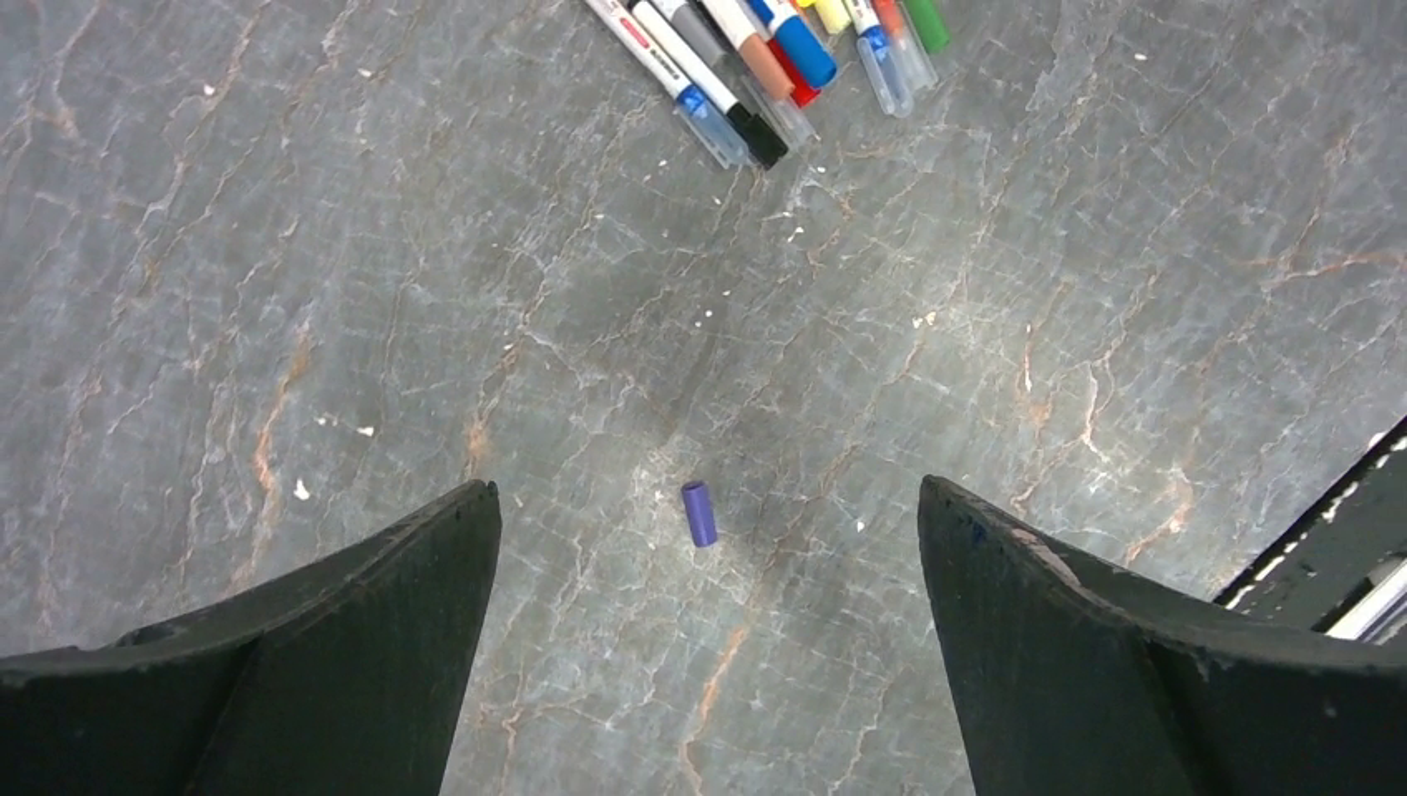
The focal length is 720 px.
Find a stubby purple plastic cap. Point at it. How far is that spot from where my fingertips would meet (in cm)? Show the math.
Where the fingertips would meet: at (705, 490), depth ≈ 14.9 cm
Stubby purple plastic cap: at (699, 513), depth ≈ 36.1 cm
Ahead = object depth − fingertip depth = 36.1 − 14.9 = 21.2 cm
Right of the fingertips ≈ -0.6 cm
Down from the fingertips ≈ 3.8 cm
Straight-line distance = √(ahead² + right² + down²) = √(21.2² + (-0.6)² + 3.8²) = 21.5 cm
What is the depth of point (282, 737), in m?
0.073
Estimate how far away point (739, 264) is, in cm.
35.7
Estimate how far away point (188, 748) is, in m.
0.061
